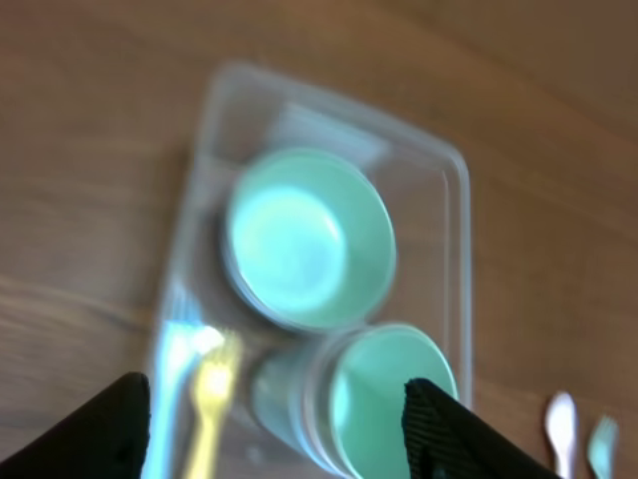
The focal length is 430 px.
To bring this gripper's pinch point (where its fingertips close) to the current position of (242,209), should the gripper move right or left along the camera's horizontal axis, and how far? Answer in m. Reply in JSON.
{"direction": "left", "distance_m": 0.044}

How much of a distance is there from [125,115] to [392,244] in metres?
0.21

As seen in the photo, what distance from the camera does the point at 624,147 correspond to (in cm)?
61.7

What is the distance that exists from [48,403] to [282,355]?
0.476 feet

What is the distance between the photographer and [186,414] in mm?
275

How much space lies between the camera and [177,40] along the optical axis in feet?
1.12

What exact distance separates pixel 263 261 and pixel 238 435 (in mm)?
119

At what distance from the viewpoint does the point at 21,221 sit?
257 millimetres

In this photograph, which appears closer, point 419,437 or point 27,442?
point 419,437

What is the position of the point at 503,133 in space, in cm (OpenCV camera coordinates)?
(20.6, -11.9, 50.5)

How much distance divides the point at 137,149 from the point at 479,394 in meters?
0.35

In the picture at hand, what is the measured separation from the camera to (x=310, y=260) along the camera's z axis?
1.057 feet

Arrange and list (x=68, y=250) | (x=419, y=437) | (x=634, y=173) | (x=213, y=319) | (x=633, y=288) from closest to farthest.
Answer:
(x=419, y=437) < (x=68, y=250) < (x=213, y=319) < (x=633, y=288) < (x=634, y=173)

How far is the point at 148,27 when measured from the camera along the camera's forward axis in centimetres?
33.4

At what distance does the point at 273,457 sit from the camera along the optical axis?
0.29 m

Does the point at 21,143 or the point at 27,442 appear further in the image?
the point at 21,143

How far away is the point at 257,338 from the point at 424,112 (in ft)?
0.96

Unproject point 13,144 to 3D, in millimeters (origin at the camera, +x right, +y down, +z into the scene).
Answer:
(-201, -63, 266)

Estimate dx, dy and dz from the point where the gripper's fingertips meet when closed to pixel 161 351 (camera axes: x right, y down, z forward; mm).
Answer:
(-95, 41, 183)

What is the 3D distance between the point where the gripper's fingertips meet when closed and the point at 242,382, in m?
0.22

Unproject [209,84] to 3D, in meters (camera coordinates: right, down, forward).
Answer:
(-0.090, -0.127, 0.346)

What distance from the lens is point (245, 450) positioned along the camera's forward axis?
287 millimetres

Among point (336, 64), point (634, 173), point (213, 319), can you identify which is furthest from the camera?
point (634, 173)

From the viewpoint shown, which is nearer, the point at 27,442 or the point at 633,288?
the point at 27,442

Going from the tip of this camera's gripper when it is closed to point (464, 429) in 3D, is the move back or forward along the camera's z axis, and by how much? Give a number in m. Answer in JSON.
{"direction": "back", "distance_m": 0.024}

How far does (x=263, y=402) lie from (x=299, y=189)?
0.497ft

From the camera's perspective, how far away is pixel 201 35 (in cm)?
35.5
